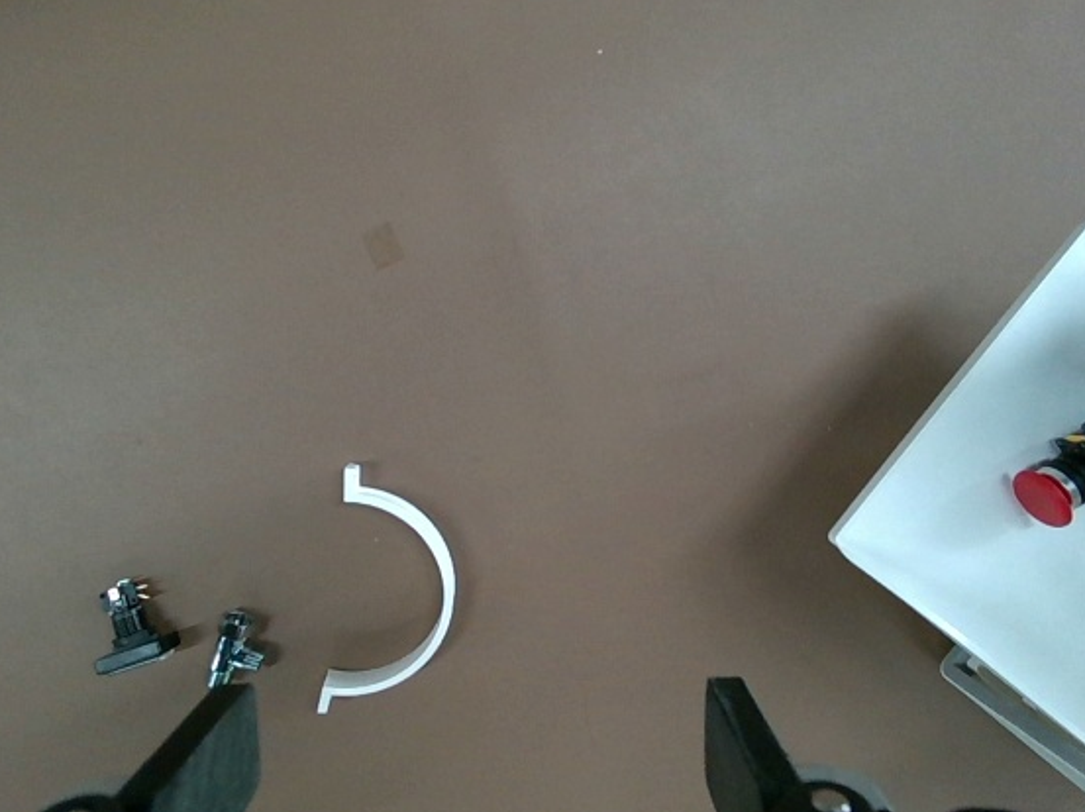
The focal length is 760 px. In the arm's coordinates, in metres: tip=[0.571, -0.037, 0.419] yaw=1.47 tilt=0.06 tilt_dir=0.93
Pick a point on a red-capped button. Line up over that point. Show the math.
Red-capped button: at (1044, 499)
Where the gripper would land: (493, 426)
Error right in the picture ≈ 0.326 m
Error up in the picture ≈ -0.029 m
Picture right, in the arm's axes = (cos(yaw), sin(yaw)) = (cos(1.47), sin(1.47)) = (0.101, 0.995)
Picture up, in the arm's axes = (-sin(yaw), cos(yaw)) = (-0.995, 0.101)
Move = error right × picture right + error up × picture up = 0.326 × (0.101, 0.995) + (-0.029) × (-0.995, 0.101) = (0.062, 0.321) m
Goal = tip + move = (0.571, -0.037) + (0.062, 0.321) = (0.633, 0.284) m
Distance to move = √(0.062² + 0.321²) = 0.327 m
Lined up before moving (within 0.02 m)? 0.327 ≥ 0.02, so no
